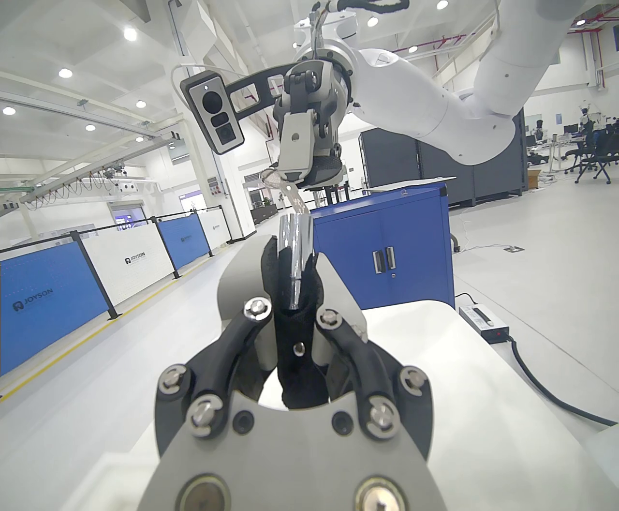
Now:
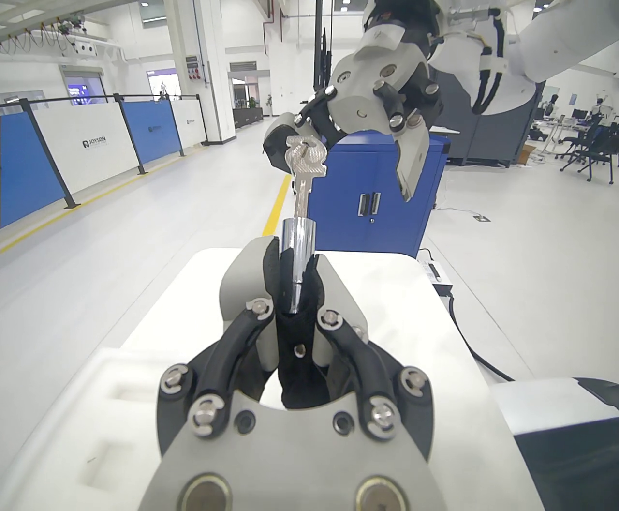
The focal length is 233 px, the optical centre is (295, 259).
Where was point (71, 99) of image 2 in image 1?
[117, 226]
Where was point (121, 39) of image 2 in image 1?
[156, 176]
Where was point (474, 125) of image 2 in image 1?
[470, 169]
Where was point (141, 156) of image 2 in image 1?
[176, 263]
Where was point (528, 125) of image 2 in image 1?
[524, 153]
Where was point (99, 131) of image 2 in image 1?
[139, 248]
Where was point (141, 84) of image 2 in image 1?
[175, 206]
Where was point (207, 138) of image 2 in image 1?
[231, 237]
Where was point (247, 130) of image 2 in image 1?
[265, 224]
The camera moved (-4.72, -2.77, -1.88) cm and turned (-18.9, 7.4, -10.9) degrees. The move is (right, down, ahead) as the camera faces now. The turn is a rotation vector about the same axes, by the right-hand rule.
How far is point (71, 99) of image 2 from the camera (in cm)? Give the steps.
In image 1: (117, 226)
Lens distortion: too large to triangulate
Depth by eye: about 258.8 cm
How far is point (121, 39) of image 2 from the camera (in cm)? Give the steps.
In image 1: (156, 176)
Lens distortion: too large to triangulate
Depth by eye: about 449.8 cm
